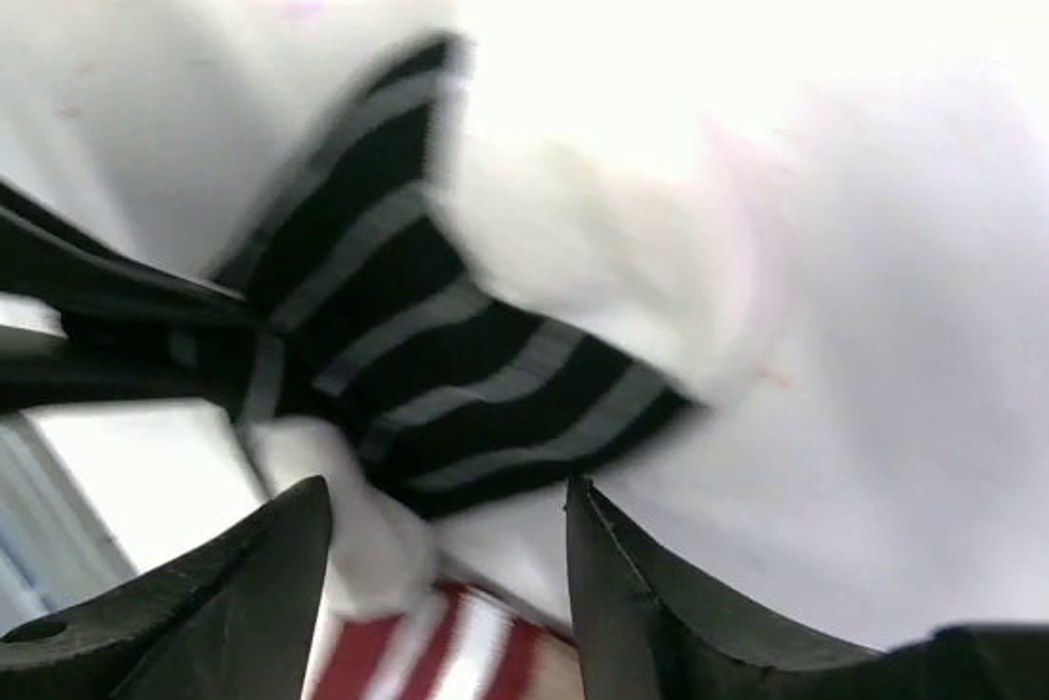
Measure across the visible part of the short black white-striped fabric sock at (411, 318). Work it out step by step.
True span ≈ 8.0 cm
Edge pixels: (308, 157), (523, 491)
Span in the image = √((523 − 308)² + (491 − 157)²) = 397 px
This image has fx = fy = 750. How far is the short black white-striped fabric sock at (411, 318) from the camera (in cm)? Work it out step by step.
Distance = focal length × true span ÷ span in the image = 750 × 8.0 ÷ 397 = 15.1 cm
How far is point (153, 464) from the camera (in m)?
0.234
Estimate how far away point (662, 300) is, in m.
0.129
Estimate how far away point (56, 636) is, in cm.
7.4
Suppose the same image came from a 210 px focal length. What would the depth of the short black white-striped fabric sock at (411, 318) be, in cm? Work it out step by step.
Distance = focal length × true span ÷ span in the image = 210 × 8.0 ÷ 397 = 4.2 cm
